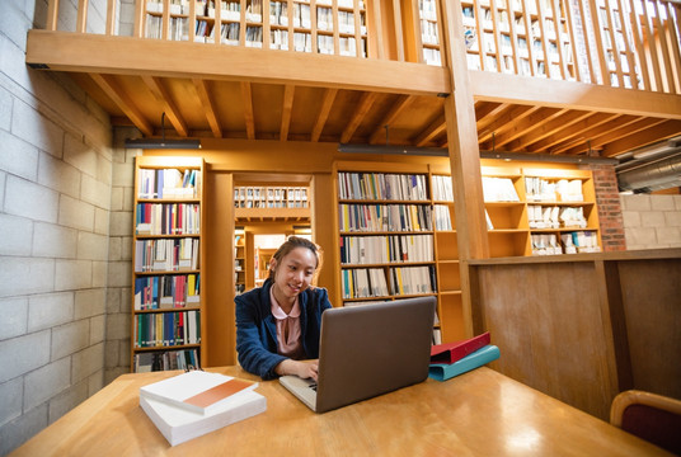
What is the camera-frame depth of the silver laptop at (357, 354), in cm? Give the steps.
Opposite edges: (279, 378), (433, 330)
Actual size parallel to the image plane: about 40.0 cm
Size in the image = sqrt((433 - 279)^2 + (378 - 330)^2) = 161 px
Focal length: about 340 px
Depth = focal length * actual size / size in the image = 340 * 40.0 / 161 = 84.5 cm
